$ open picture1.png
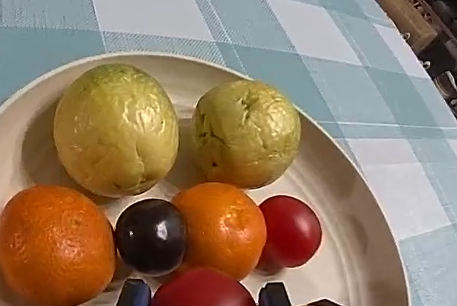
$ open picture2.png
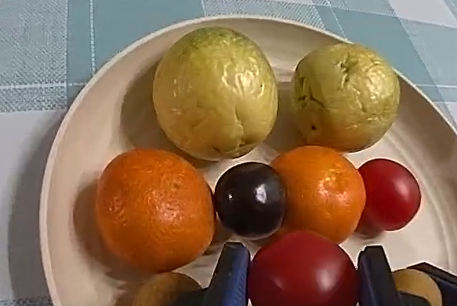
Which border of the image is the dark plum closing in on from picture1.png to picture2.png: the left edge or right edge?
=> Right edge
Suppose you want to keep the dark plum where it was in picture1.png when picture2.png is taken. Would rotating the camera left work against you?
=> Yes
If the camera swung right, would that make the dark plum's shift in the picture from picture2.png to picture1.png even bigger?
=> Yes
